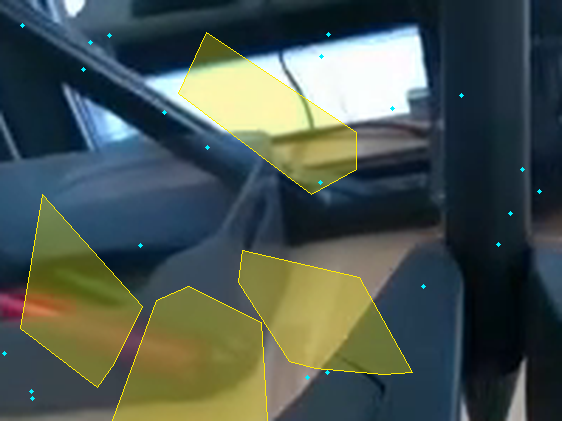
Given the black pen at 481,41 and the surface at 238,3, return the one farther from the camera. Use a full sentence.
Ranking the black pen at 481,41 and the surface at 238,3 by depth, the farther comes out as the surface at 238,3.
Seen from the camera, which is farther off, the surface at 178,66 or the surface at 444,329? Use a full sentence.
Of the surface at 178,66 and the surface at 444,329, the camera is farther from the surface at 178,66.
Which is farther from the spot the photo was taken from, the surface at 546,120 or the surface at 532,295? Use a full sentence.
Seen from the camera, of the surface at 546,120 and the surface at 532,295 the further one is the surface at 546,120.
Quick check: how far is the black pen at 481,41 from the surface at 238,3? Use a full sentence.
The segment joining the black pen at 481,41 and the surface at 238,3 has a length of 80.3cm.
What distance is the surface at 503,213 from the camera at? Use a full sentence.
The distance between the lens and the surface at 503,213 is 10.2cm.
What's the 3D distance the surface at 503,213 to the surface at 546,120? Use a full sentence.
From the surface at 503,213 to the surface at 546,120 it is 43.1cm.
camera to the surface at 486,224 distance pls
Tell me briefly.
The depth of the surface at 486,224 is 10.3cm.
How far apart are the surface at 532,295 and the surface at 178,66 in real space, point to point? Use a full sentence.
A straight line from the surface at 532,295 to the surface at 178,66 would be 82.3cm long.
